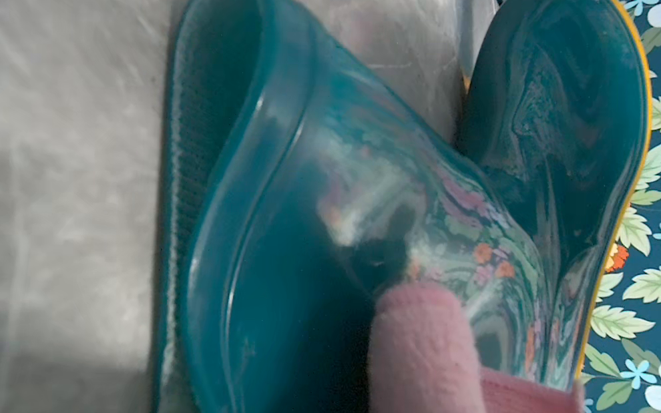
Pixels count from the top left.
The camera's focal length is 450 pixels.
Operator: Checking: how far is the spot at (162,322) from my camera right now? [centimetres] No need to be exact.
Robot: Its depth is about 8 centimetres.
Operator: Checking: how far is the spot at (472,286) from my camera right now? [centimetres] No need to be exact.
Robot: Its depth is about 15 centimetres.
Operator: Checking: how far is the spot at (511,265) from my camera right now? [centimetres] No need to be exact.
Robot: Its depth is about 17 centimetres.
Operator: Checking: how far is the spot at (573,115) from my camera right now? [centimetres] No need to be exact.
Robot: Its depth is about 24 centimetres.
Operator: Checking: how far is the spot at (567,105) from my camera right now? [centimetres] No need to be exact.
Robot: Its depth is about 25 centimetres.
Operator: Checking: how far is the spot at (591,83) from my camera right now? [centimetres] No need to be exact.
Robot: Its depth is about 24 centimetres.
